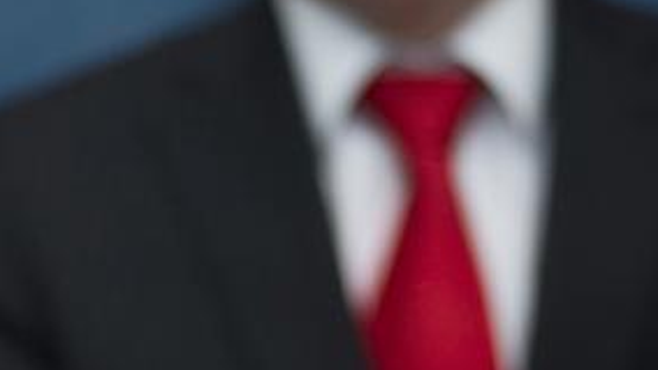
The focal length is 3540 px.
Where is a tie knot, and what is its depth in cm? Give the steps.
Location: (422, 107)
Edges: (367, 105), (469, 107)
Apparent size = sqrt((469 - 367)**2 + (107 - 105)**2) = 102 px
Actual size ~ 5.0 cm
Depth = focal length * actual size / apparent size = 3540 * 5.0 / 102 = 173.5 cm
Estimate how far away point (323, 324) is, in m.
1.690
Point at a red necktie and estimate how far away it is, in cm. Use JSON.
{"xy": [436, 368], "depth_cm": 169.4}
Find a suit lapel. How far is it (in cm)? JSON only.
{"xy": [297, 313], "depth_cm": 169.7}
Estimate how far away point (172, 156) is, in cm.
176.7
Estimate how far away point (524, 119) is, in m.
1.744
